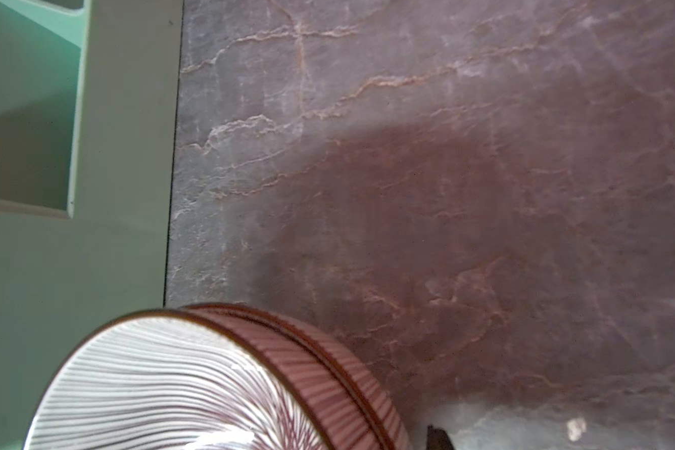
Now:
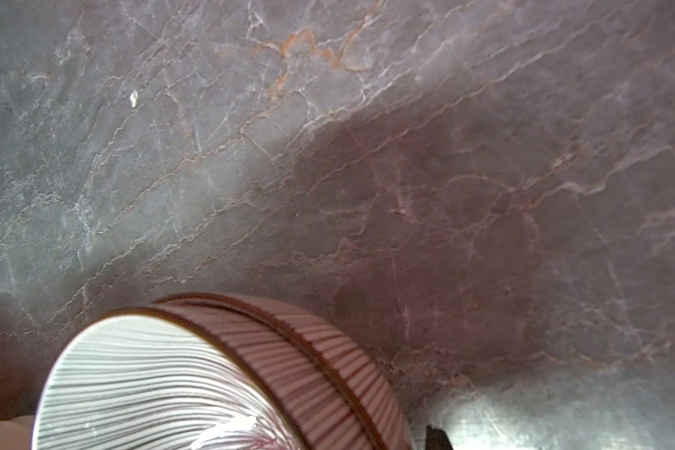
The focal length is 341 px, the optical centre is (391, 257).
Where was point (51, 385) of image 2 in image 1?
moved
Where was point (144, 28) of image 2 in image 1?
[629, 342]
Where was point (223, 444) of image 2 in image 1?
moved
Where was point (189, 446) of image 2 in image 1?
moved
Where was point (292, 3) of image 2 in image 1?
out of view
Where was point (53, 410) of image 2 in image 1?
moved
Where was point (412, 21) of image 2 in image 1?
out of view
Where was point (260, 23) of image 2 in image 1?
out of view
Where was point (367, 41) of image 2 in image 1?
out of view
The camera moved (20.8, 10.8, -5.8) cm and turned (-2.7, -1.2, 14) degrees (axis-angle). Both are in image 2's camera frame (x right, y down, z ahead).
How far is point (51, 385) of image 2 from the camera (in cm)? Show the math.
Match in image 1: it moved, so can't triangulate
Depth by eye ~ 8.8 cm
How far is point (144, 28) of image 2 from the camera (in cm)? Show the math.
Match in image 1: (629, 342)
Lens distortion: small, but non-square pixels can throw off triangulation
Depth by eye ~ 16.9 cm
